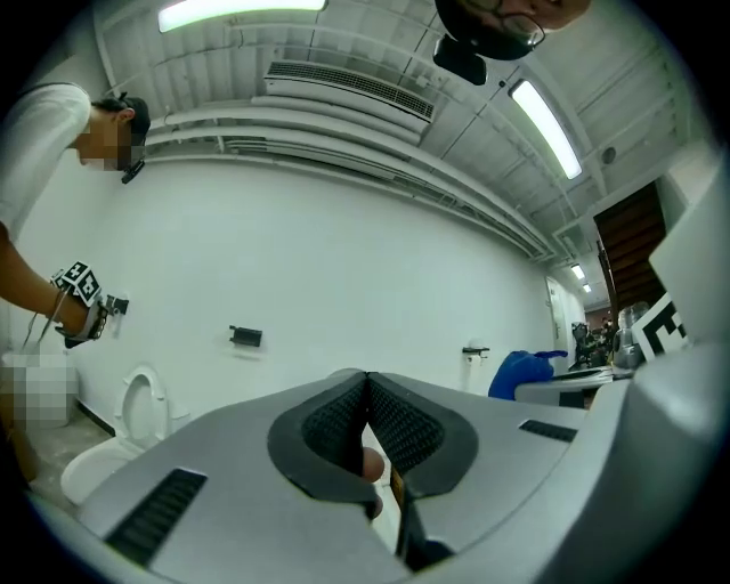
The distance between the camera and the spot at <224, 236> comes out to 106 cm.
A string stretched from the spot at <269, 324> to the spot at <380, 159> would measure 164 cm.
The image puts the spot at <410, 298> at a depth of 140 cm.
distance from the spot at <221, 192> to the spot at <410, 298> is roughly 191 cm
In terms of distance to the camera, between the spot at <484, 278> and the spot at <221, 192> the larger belongs to the spot at <484, 278>.
